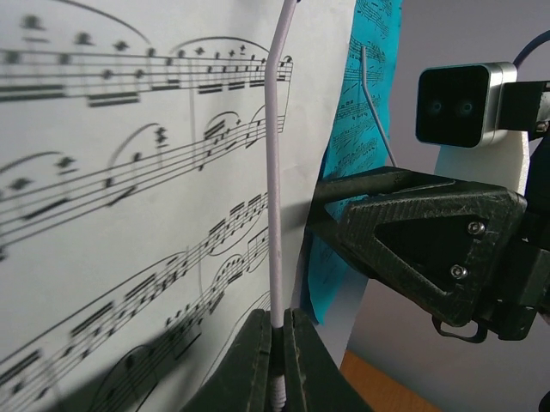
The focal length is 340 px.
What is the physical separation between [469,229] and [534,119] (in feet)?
0.20

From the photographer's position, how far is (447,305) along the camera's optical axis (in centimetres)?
14.5

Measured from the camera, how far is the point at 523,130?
0.517 feet

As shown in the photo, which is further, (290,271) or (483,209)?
(290,271)

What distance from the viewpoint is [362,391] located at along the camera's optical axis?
80.0 cm

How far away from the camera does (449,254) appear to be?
15.1 cm

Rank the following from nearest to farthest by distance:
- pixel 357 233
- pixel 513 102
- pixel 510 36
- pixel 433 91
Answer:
pixel 357 233, pixel 513 102, pixel 433 91, pixel 510 36

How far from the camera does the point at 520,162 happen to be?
0.538ft

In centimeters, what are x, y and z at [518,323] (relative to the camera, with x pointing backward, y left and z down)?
(-14.5, -10.7, 5.1)

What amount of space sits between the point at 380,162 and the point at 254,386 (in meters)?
0.32

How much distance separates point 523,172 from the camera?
165 millimetres

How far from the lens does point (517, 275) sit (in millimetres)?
146

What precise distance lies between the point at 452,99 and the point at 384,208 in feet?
0.28

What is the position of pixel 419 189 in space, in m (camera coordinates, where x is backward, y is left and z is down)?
(-0.150, -0.066, -0.008)

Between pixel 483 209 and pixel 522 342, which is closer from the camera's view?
pixel 483 209

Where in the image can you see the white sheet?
[112,215]

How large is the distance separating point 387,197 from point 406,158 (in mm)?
717

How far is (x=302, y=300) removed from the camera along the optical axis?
0.20m
